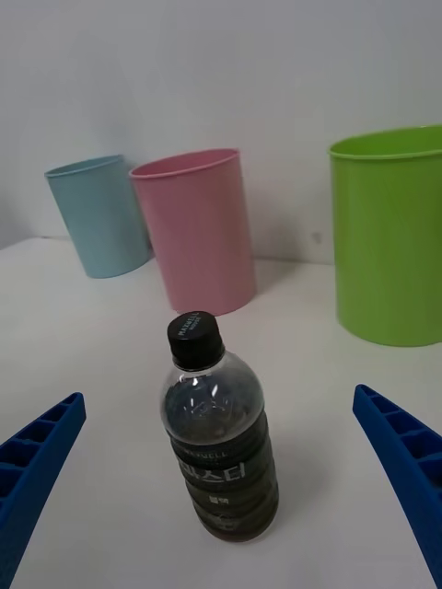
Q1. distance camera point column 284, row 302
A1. 56 centimeters

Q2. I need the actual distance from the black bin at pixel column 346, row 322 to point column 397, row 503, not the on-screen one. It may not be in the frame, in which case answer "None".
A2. None

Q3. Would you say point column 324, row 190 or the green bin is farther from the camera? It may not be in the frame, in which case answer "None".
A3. point column 324, row 190

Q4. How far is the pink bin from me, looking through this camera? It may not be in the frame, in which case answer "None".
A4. 50 centimeters

